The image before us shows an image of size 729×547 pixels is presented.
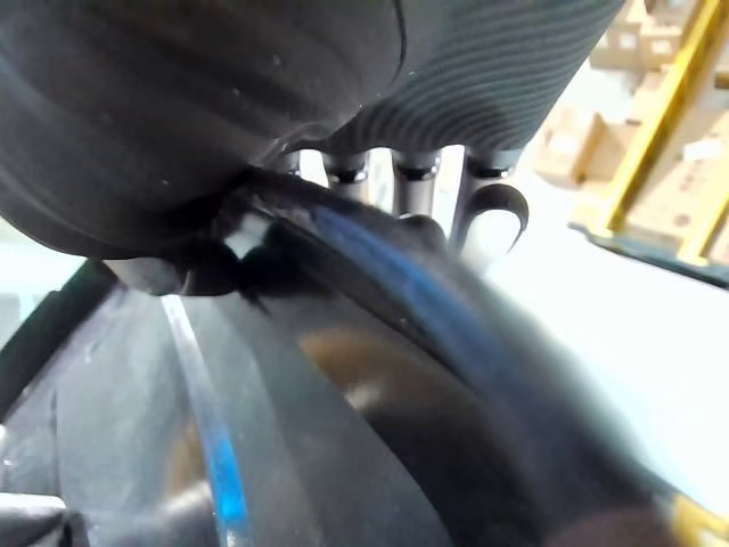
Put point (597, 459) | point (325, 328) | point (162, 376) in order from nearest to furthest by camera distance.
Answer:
point (597, 459), point (325, 328), point (162, 376)

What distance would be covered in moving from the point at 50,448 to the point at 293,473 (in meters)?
0.110

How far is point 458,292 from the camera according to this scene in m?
0.058

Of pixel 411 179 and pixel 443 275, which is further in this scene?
pixel 411 179

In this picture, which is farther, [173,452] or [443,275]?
[173,452]

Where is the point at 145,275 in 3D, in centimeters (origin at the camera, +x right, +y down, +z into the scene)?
(-4.2, -0.2, 6.9)

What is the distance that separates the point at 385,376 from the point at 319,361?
0.60 inches

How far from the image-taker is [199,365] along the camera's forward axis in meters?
0.093

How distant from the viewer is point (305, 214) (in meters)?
0.069

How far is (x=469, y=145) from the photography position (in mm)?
81

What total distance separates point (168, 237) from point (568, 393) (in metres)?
0.073

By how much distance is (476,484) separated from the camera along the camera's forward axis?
2.21 inches

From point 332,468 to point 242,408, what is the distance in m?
0.028

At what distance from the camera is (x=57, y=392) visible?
0.430 ft

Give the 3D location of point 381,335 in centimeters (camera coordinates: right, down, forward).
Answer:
(0.5, 1.0, 6.9)

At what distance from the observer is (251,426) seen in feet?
0.266

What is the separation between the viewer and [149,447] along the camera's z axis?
103 mm

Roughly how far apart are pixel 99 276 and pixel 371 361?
0.381ft

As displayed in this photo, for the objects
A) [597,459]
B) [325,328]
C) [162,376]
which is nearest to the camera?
[597,459]

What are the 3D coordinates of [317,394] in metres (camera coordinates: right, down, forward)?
(-0.008, 0.023, 0.074)

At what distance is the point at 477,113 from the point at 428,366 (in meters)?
0.050

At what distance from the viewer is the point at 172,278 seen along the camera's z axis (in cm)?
7.2

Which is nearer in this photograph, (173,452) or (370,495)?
(370,495)
